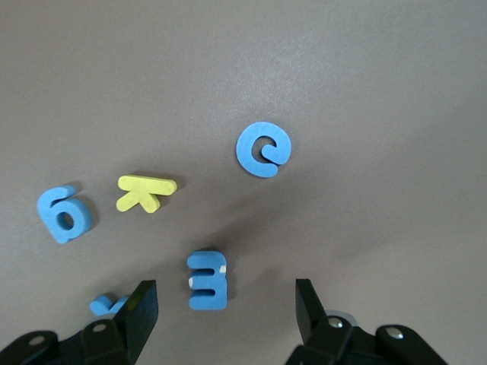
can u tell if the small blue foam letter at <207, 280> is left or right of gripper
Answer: With respect to the fingers, the small blue foam letter at <207, 280> is located on the left.
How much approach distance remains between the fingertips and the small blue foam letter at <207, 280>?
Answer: Along the tool axis, the small blue foam letter at <207, 280> sits beyond the tool tip by 20 mm.
